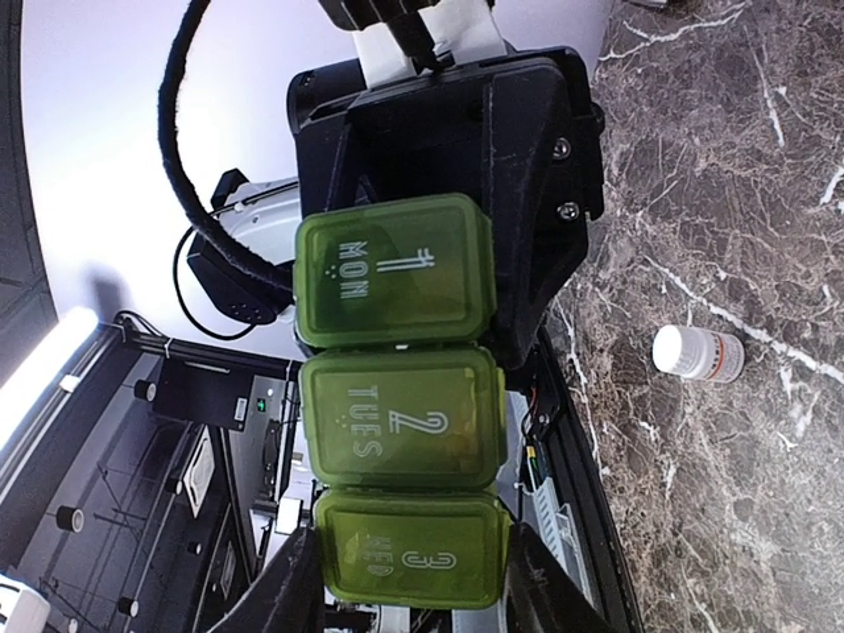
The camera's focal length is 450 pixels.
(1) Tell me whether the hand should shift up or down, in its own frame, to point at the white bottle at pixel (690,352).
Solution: down
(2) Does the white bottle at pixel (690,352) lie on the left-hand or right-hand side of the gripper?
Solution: right
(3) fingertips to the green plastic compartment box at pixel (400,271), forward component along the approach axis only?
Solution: 2.1 cm
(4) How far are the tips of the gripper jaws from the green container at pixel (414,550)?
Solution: 0.9 cm
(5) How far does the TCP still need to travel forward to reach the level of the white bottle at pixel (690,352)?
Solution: 13.7 cm
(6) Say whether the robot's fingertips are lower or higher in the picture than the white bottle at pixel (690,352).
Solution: lower
